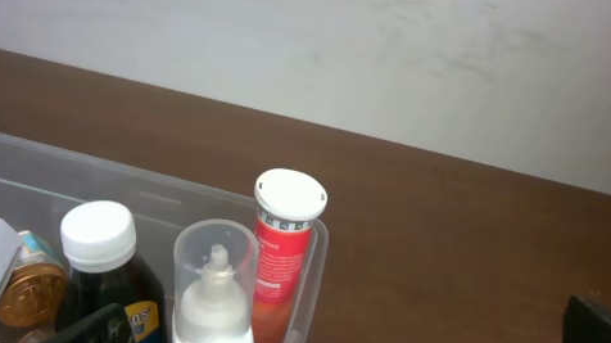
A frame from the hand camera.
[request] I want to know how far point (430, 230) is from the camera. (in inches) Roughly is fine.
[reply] Around 17 in
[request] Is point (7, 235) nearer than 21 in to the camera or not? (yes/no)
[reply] Yes
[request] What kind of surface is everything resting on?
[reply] It is a plain, dark brown surface that looks like a wooden tabletop.
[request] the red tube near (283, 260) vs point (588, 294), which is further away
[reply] Point (588, 294)
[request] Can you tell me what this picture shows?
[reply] A clear plastic bin holding several bottles and a tube-shaped container sits on a brown surface in front of a pale wall, with dark gripper tips at the lower edges.
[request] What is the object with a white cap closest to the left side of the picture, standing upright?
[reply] It is a dark bottle with a white cap and a partly visible label.
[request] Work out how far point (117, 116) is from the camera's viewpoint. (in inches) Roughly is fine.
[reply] Around 22 in
